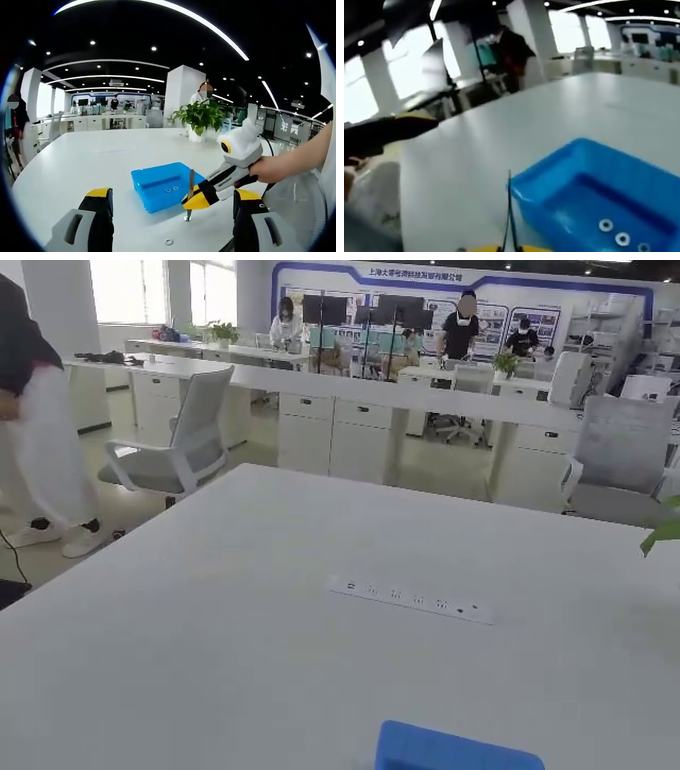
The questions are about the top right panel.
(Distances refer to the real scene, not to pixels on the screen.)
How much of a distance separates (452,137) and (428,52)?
563mm

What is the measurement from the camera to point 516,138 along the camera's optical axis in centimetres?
38.6

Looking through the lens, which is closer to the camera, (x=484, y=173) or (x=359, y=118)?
(x=484, y=173)

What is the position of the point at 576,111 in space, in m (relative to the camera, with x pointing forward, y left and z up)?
(0.459, -0.173, 0.043)

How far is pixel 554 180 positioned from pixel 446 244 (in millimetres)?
154

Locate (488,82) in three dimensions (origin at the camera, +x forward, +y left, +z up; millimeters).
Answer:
(2078, 275, 529)

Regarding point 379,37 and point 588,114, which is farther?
point 379,37

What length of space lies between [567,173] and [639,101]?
446 mm

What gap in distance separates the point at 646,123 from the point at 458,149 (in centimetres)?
44.8

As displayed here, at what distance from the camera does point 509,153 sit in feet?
1.09

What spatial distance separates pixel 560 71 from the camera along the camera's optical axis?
377.4 centimetres

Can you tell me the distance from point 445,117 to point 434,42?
4.495 ft

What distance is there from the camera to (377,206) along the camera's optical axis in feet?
1.99

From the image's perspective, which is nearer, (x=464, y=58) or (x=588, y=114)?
(x=588, y=114)

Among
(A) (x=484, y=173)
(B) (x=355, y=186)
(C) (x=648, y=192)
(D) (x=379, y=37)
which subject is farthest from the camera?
(D) (x=379, y=37)

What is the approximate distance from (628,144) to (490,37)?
6.265 feet

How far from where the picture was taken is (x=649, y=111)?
1.244 feet

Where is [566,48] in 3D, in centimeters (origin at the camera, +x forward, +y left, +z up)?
(425.1, -141.5, 209.2)

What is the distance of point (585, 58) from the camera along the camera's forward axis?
1.71m

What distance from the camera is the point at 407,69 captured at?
3149 millimetres

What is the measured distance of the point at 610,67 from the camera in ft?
8.47

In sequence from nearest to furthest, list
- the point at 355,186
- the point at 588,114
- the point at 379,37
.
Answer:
the point at 588,114 < the point at 355,186 < the point at 379,37

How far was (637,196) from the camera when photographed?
15.3cm
